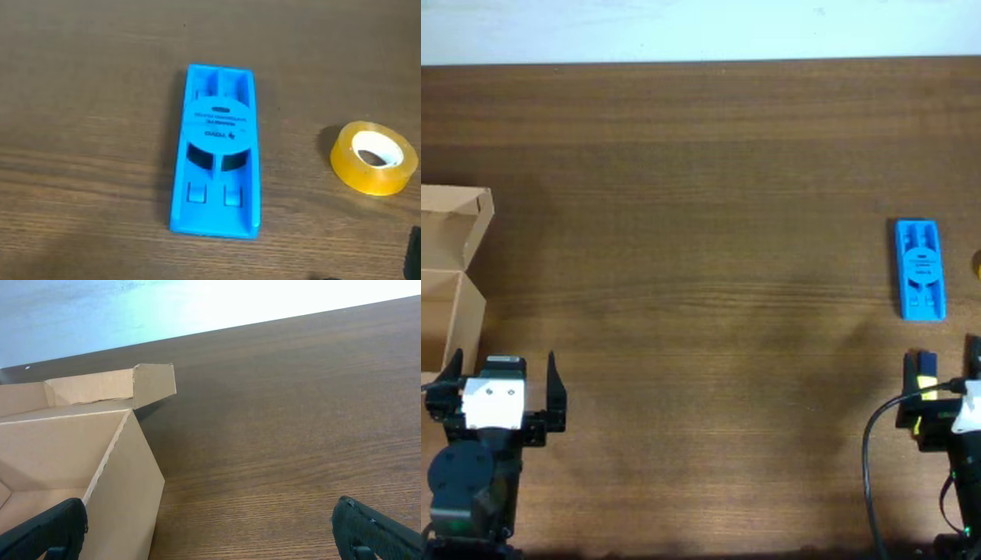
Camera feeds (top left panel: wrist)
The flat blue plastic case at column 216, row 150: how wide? roughly 5.3 cm
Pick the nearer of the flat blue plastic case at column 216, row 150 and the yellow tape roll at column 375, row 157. Should be the flat blue plastic case.
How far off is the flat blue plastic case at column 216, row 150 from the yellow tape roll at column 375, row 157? Close to 12.7 cm.
